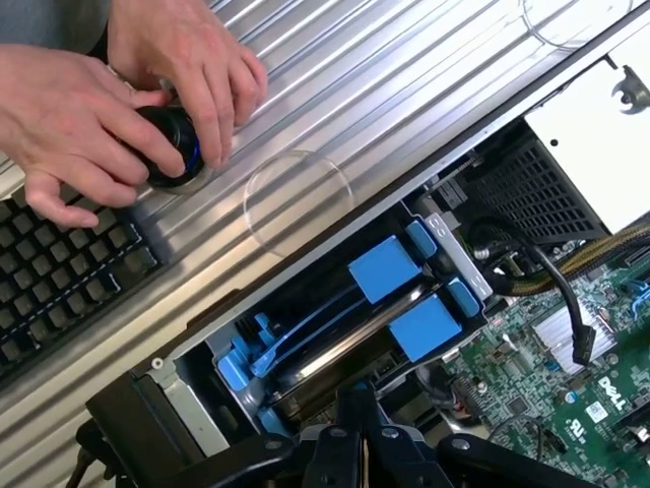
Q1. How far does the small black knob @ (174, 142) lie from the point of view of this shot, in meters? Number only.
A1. 0.299

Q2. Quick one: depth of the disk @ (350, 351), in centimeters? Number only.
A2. 18.8

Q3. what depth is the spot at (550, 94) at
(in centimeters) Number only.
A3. 17.1

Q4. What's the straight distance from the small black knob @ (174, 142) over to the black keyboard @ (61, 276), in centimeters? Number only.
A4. 14.3

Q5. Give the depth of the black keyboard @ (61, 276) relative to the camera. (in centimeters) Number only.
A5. 31.8

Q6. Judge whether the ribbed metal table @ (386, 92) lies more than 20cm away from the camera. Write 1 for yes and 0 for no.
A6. 1

